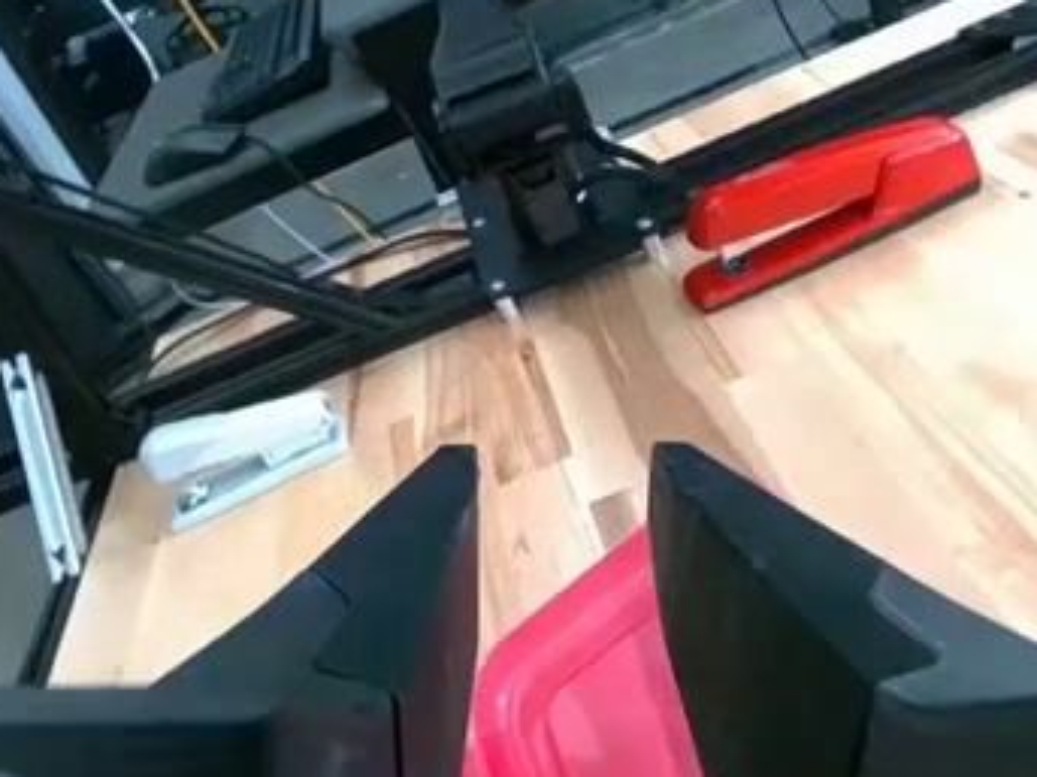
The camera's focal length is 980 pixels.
### What's the end-to-end length of the red stapler near <863, 182>? In inches, please. Use a full sentence.
The longest side of the red stapler near <863, 182> is approximately 6.1 inches.

### Set the gripper width for the red stapler near <863, 182>: how wide is it? In inches, please. Use a full sentence.
Edge to edge, the red stapler near <863, 182> spans 2.4 inches.

### How far does the camera sit from the red stapler near <863, 182>? In inches, please. Use a full sentence.
By my estimate, the red stapler near <863, 182> is 21.8 inches from the camera.

